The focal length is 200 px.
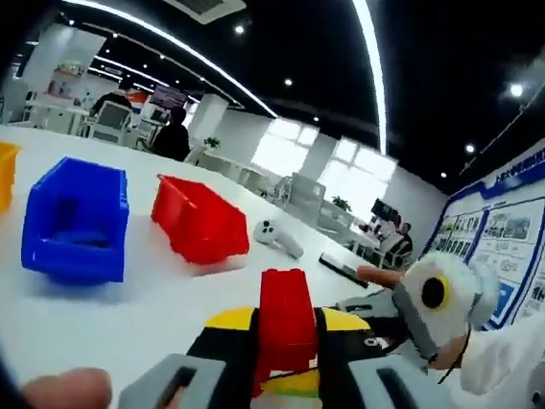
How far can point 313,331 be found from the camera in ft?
0.280

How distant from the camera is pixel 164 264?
22.8cm

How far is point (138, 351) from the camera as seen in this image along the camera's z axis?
10.0 centimetres

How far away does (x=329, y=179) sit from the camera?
4.551 metres

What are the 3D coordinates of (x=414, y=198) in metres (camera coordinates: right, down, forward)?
(3.074, -0.179, 3.610)

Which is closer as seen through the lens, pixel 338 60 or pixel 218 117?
pixel 338 60

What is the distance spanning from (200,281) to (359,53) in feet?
9.044

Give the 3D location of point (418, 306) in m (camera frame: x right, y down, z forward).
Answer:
(0.113, 0.077, 0.111)

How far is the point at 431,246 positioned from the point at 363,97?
3.037 metres

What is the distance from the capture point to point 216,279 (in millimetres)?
256

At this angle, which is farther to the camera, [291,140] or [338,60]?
[291,140]

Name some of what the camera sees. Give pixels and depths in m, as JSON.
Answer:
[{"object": "red toy block", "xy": [286, 317], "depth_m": 0.094}, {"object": "white controller", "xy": [278, 238], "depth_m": 0.479}, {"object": "white table", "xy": [142, 305], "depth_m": 0.148}, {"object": "black remote", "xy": [348, 269], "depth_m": 0.564}]

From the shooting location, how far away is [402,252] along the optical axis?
2.714m

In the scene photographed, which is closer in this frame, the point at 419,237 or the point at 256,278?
the point at 256,278

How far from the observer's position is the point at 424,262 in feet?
0.396

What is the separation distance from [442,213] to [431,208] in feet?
1.004

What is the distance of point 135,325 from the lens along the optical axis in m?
0.122

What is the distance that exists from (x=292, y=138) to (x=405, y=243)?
12.041 ft
